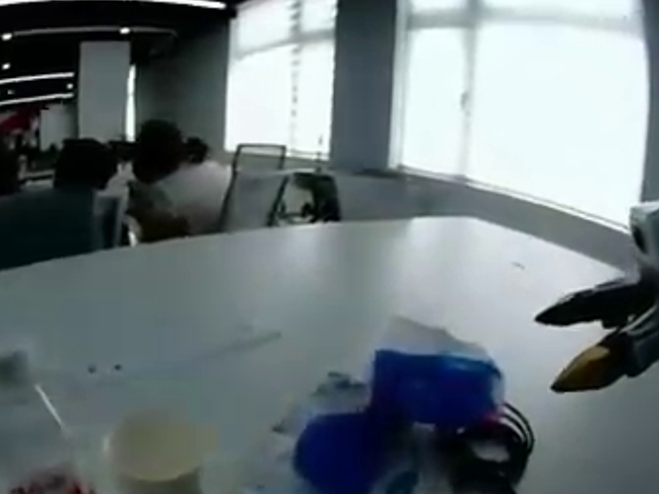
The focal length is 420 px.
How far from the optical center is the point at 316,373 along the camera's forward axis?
18.34 inches

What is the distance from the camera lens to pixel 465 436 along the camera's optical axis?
1.194 feet

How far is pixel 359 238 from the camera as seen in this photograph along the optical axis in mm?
1054

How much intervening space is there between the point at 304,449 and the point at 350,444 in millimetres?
41

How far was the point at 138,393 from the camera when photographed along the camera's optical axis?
40.3 centimetres

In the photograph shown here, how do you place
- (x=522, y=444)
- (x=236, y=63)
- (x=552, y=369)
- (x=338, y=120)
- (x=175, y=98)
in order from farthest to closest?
(x=175, y=98)
(x=236, y=63)
(x=338, y=120)
(x=552, y=369)
(x=522, y=444)

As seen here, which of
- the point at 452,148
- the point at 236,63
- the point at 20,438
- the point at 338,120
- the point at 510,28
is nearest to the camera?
the point at 20,438

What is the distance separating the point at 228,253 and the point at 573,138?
1.907m

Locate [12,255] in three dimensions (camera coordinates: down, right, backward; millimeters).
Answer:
(-19, -887, -929)

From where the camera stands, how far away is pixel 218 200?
59.03 inches

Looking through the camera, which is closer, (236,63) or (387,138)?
(387,138)

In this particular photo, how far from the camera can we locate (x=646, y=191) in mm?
1605

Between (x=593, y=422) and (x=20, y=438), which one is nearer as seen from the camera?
(x=20, y=438)

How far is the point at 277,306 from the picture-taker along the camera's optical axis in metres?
0.638

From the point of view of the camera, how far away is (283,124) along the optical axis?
366.7cm

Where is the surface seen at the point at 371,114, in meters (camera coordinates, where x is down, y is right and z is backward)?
(-0.949, 0.304, -2.847)

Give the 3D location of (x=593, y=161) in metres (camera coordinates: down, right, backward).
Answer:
(-0.503, 1.356, -1.811)

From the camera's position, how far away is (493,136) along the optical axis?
2.257 meters

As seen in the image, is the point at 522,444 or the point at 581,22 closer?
the point at 522,444

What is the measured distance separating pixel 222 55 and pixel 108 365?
4.352 meters

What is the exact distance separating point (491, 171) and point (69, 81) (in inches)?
193.61

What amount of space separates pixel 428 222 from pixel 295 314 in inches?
31.41

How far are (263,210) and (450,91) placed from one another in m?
1.583
